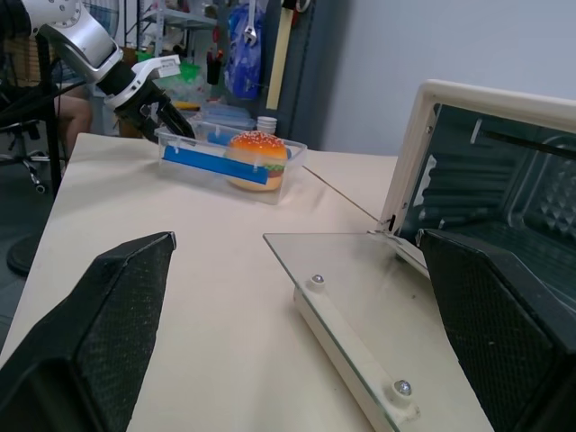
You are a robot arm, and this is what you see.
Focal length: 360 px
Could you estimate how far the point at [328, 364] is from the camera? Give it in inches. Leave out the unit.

9.3

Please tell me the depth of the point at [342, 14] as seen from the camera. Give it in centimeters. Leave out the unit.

103.8

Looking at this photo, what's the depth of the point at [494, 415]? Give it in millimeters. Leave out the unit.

68

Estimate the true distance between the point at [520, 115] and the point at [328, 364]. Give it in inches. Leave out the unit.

8.7

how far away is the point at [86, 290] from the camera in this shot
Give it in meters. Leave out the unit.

0.066

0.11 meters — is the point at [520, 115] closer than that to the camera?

No

